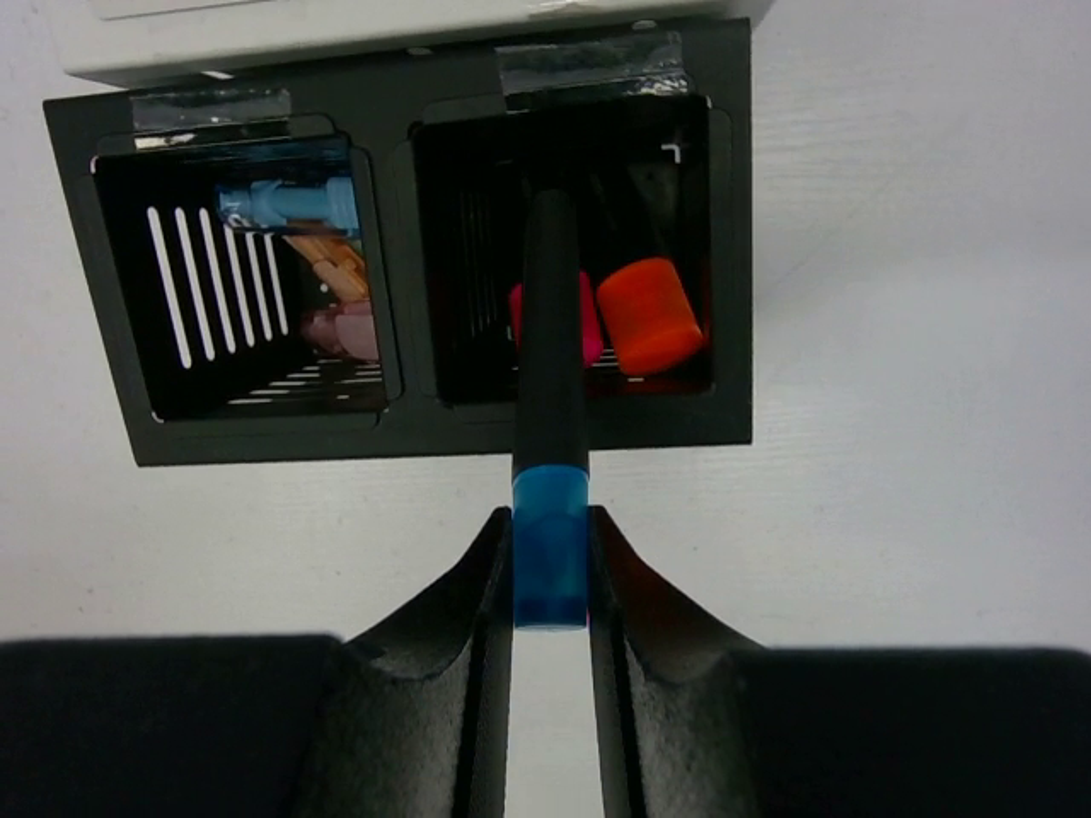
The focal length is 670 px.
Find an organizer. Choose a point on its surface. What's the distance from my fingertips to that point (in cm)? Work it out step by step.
Where the fingertips would meet: at (552, 500), depth ≈ 14.9 cm
Organizer: at (202, 299), depth ≈ 22.5 cm
Forward = object depth - fingertip depth = 22.5 - 14.9 = 7.6 cm
Right of the fingertips ≈ -11.9 cm
Down from the fingertips ≈ -5.9 cm
Total distance = sqrt(forward^2 + right^2 + down^2) = sqrt(7.6^2 + (-11.9)^2 + (-5.9)^2) = 15.3 cm
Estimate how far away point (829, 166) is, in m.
0.280
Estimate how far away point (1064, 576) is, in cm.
32.2
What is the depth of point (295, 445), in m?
0.200
